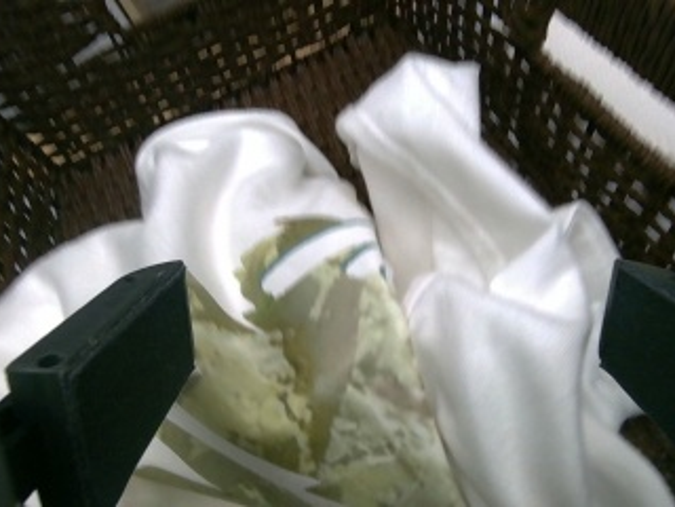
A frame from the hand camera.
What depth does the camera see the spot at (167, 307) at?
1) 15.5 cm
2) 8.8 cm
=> 2
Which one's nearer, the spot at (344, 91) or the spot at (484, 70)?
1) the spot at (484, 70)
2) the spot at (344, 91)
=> 1
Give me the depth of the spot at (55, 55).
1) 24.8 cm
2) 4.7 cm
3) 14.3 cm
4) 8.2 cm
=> 1
